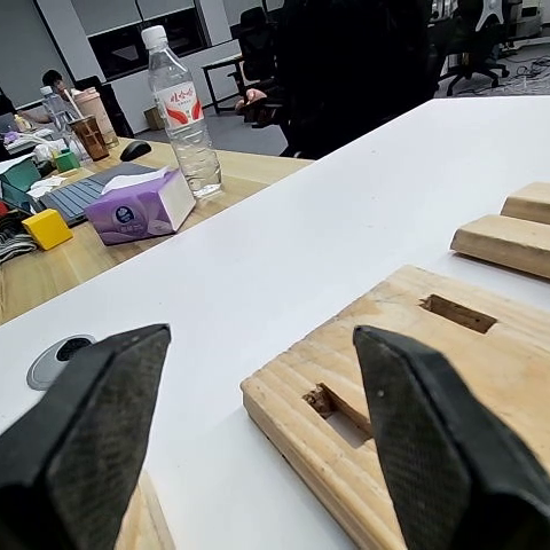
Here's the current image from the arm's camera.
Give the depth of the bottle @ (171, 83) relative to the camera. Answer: approximately 47.4cm
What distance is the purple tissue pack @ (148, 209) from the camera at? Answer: approximately 44.8cm
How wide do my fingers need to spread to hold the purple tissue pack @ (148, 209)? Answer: approximately 6.9cm
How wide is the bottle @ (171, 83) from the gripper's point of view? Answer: approximately 5.6cm
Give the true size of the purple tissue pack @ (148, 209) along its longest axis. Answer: approximately 14.2cm
